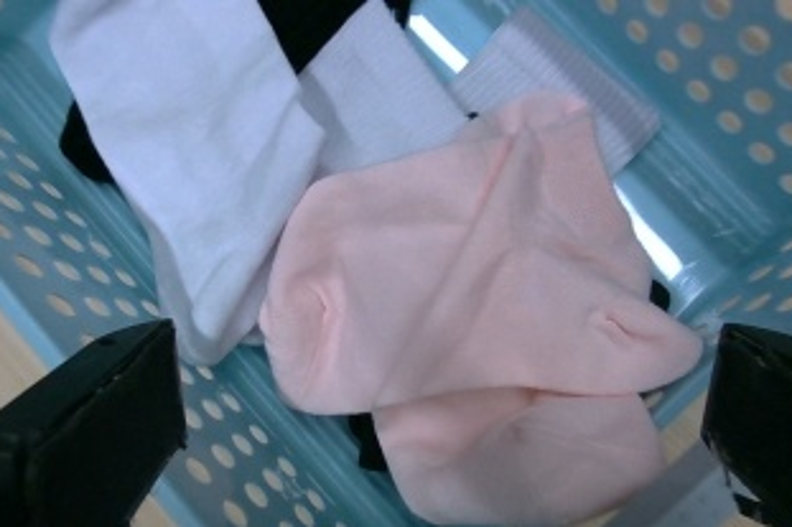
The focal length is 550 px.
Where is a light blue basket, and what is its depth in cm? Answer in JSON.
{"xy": [775, 187], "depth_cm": 19.1}
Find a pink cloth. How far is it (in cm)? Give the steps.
Pixel: (462, 319)
Endpoints: (393, 163), (565, 524)
Size in pixels = √((565 - 393)² + (524 - 163)²) = 400 px
Real size ≈ 11.8 cm
Depth = focal length × real size / size in pixels = 550 × 11.8 / 400 = 16.2 cm
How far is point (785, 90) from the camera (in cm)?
16.3
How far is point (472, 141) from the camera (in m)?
0.176
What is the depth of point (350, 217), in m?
0.184
